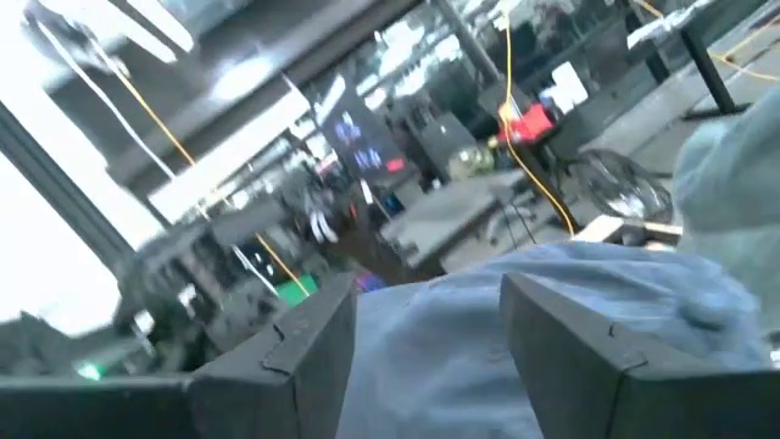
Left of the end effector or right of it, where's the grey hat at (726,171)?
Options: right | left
right
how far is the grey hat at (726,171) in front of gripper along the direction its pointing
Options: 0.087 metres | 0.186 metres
0.186 metres
